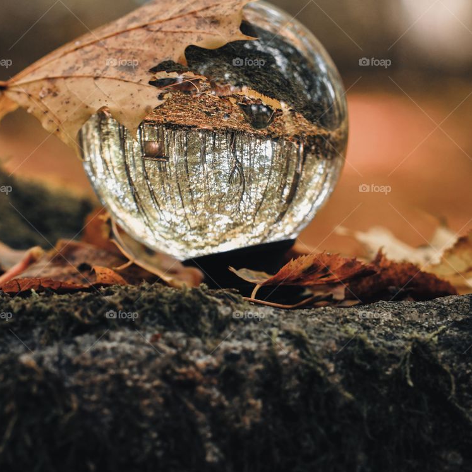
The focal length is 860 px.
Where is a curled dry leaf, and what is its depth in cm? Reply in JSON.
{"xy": [134, 41], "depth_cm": 24.9}
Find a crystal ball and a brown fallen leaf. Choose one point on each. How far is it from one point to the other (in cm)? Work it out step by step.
Crystal ball: at (227, 143), depth ≈ 25.2 cm
Brown fallen leaf: at (344, 282), depth ≈ 26.7 cm
Gap in the image plane ≈ 5.7 cm
Depth gap = 26.7 − 25.2 = 1.5 cm
Total distance = √(gap in the image plane² + depth gap²) = √(5.7² + 1.5²) = 5.9 cm
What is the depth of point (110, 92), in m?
0.24
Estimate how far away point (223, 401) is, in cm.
19.9
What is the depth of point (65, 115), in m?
0.25
